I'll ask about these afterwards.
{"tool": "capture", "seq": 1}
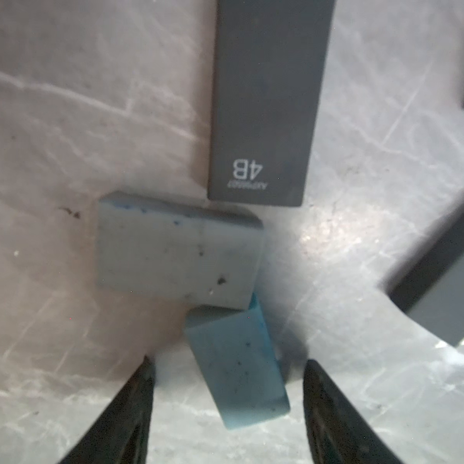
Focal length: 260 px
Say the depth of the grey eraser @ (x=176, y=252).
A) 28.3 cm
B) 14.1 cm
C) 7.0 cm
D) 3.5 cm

C

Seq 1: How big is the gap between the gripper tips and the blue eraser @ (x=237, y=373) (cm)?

1.1 cm

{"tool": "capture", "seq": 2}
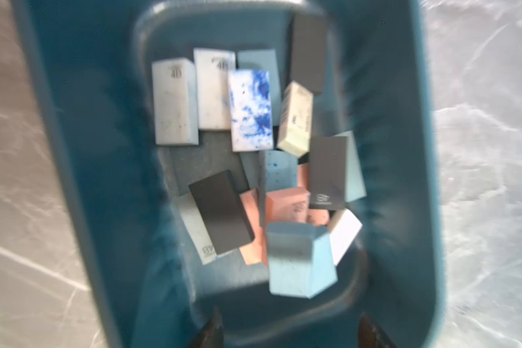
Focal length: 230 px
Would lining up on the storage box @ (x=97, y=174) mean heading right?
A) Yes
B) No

B

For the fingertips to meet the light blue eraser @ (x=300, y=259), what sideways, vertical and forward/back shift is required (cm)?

right 0.4 cm, up 0.5 cm, forward 3.3 cm

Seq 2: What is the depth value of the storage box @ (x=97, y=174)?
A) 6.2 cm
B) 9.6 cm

B

